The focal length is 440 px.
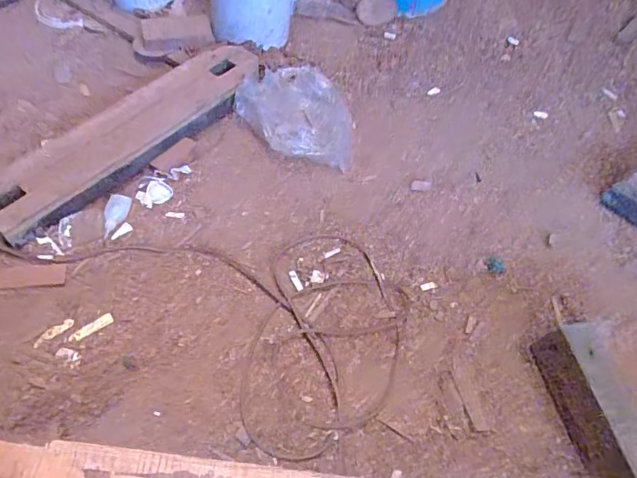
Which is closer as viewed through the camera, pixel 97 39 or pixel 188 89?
pixel 188 89

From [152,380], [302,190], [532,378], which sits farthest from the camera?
[302,190]

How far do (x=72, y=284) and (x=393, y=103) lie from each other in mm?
678

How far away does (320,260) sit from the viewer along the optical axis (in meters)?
0.684

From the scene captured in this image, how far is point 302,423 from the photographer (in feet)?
1.798

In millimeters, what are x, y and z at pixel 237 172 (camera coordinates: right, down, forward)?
(-146, -118, 776)

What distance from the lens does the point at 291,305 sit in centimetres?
64.1

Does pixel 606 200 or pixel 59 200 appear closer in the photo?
pixel 59 200

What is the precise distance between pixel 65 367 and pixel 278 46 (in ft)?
2.619

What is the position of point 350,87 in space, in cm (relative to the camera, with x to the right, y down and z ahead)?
(6.5, -31.6, 92.7)

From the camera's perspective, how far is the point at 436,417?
57.8 centimetres

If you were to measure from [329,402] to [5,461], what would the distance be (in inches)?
13.94

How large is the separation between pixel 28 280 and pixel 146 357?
22.4 centimetres

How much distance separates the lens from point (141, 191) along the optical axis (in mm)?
721

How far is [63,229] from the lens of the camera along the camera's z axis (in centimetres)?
65.8

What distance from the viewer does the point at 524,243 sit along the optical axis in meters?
0.759

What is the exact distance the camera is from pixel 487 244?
74.2cm

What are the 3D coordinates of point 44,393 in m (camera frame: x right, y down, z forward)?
(-0.334, 0.188, 0.512)

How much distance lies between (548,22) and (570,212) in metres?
0.556

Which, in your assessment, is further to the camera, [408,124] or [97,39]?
[97,39]

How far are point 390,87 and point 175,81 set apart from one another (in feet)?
1.420

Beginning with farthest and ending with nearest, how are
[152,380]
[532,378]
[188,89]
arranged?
[188,89] > [532,378] > [152,380]

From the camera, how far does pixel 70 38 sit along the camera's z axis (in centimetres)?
98.7
